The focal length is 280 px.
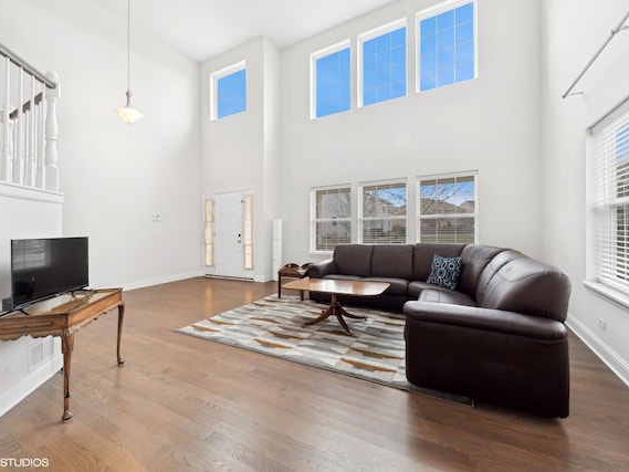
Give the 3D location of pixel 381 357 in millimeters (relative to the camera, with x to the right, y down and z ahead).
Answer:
(601, 1089, 2517)

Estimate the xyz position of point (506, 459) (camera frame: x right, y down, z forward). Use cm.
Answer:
(94, 110, 139)

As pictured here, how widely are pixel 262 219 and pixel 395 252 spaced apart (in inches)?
120

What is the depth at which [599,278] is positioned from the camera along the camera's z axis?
274 cm

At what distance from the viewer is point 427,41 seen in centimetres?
508

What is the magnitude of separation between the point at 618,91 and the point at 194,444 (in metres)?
3.86

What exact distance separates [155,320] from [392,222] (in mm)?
4190

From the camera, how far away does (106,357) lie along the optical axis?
8.27 ft

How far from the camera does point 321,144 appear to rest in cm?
598

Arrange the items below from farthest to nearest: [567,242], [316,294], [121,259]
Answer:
[121,259] → [316,294] → [567,242]

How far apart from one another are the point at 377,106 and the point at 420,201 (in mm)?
2033

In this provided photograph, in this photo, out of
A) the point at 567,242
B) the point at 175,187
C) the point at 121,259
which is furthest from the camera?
the point at 175,187

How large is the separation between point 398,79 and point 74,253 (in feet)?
18.5

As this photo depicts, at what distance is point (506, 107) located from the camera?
14.6ft

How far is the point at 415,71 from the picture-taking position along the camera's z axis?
16.8ft

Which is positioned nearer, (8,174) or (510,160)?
(8,174)

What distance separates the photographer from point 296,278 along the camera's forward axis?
508cm

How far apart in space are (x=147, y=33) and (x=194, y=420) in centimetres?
734

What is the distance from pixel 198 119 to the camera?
7.07m

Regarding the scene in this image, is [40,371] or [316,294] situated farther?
[316,294]

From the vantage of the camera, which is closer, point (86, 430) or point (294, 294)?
point (86, 430)

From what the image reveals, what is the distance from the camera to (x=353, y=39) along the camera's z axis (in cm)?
565

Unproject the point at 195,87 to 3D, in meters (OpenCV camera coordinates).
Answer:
(-3.00, -3.72, 6.98)
